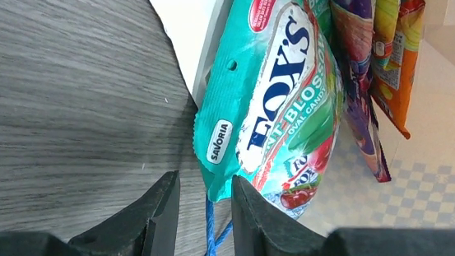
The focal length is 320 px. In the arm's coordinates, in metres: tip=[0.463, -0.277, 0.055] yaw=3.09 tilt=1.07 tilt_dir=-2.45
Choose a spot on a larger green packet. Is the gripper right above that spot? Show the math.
Larger green packet: at (267, 118)
Spot straight below the gripper: (153, 165)
Error right in the picture ≈ 0.042 m
Error up in the picture ≈ 0.024 m
Picture right, in the arm's axes = (cos(yaw), sin(yaw)) = (cos(3.09), sin(3.09)) = (-0.999, 0.052)
Picture up, in the arm's axes = (-sin(yaw), cos(yaw)) = (-0.052, -0.999)
Move = error right × picture right + error up × picture up = 0.042 × (-0.999, 0.052) + 0.024 × (-0.052, -0.999) = (-0.043, -0.022) m
New position = tip + move = (0.463, -0.277) + (-0.043, -0.022) = (0.420, -0.299) m
Length of the move = √((-0.043)² + (-0.022)²) = 0.048 m
Lined up (within 0.02 m)? 0.048 ≥ 0.02, so no
